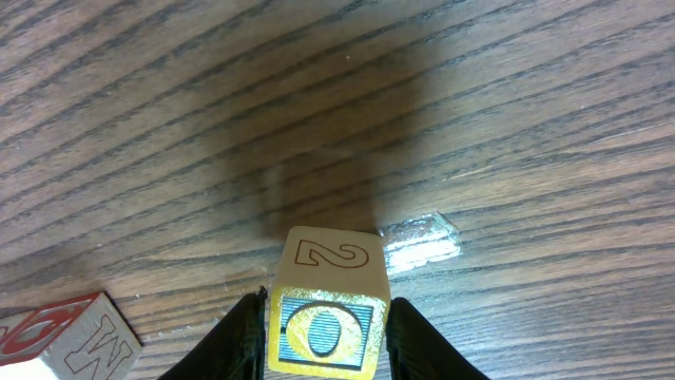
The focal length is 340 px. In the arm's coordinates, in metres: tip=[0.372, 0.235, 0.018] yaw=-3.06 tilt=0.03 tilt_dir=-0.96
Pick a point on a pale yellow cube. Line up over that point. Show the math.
Pale yellow cube: at (329, 285)
Spot straight below the gripper: (333, 314)
Offset right in the image ~ -0.001 m
Offset up in the image ~ 0.012 m
Image right, in the arm's axes = (cos(yaw), sin(yaw)) = (cos(-3.06), sin(-3.06)) = (-0.997, -0.082)
Image up, in the arm's axes = (-sin(yaw), cos(yaw)) = (0.082, -0.997)
Move = offset right * image right + offset up * image up = -0.001 * (-0.997, -0.082) + 0.012 * (0.082, -0.997) = (0.002, -0.012) m
Goal = tip + move = (0.372, 0.235) + (0.002, -0.012) = (0.374, 0.223) m
Length of the move = sqrt(0.002**2 + (-0.012)**2) = 0.012 m
Lined up before the move (within 0.02 m)? 0.012 < 0.02, so yes
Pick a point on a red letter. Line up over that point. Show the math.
Red letter: at (43, 326)
Spot straight below the gripper: (333, 314)
Offset right in the image ~ -0.099 m
Offset up in the image ~ -0.019 m
Image right, in the arm's axes = (cos(yaw), sin(yaw)) = (cos(-3.06), sin(-3.06)) = (-0.997, -0.082)
Image up, in the arm's axes = (-sin(yaw), cos(yaw)) = (0.082, -0.997)
Move = offset right * image right + offset up * image up = -0.099 * (-0.997, -0.082) + (-0.019) * (0.082, -0.997) = (0.097, 0.027) m
Goal = tip + move = (0.372, 0.235) + (0.097, 0.027) = (0.469, 0.262) m
Length of the move = sqrt(0.097**2 + 0.027**2) = 0.101 m
Lined up before the move (within 0.02 m)? 0.101 >= 0.02, so no
